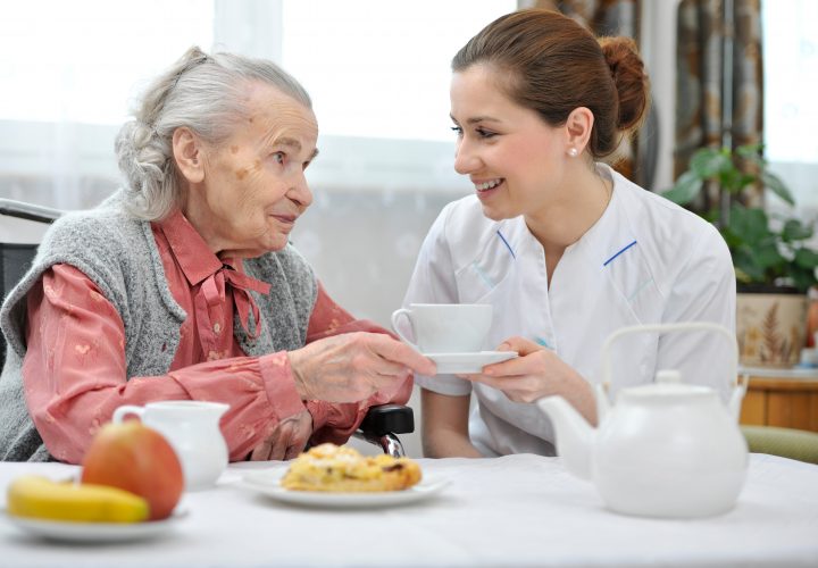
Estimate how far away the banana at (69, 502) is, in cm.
140.8
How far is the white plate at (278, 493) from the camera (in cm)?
155.6
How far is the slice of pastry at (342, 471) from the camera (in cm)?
158.1
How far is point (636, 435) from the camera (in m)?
1.545
